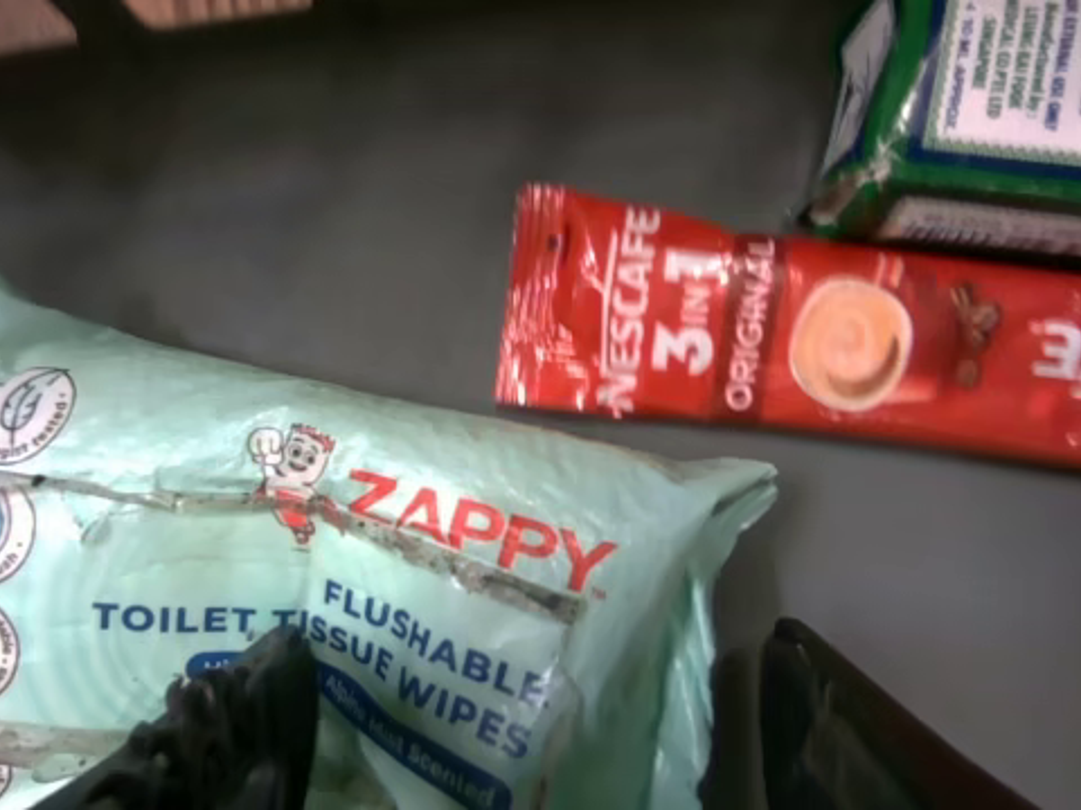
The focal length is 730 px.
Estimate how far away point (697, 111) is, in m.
0.117
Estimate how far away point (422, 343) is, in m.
0.120
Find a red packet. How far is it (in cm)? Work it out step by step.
Location: (683, 322)
Endpoints: (878, 436), (899, 253)
Size in pixels = √((899 - 878)² + (436 - 253)²) = 184 px
Physical size ≈ 2.6 cm
Depth = focal length × physical size / size in pixels = 730 × 2.6 / 184 = 10.3 cm
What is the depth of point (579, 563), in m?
0.088
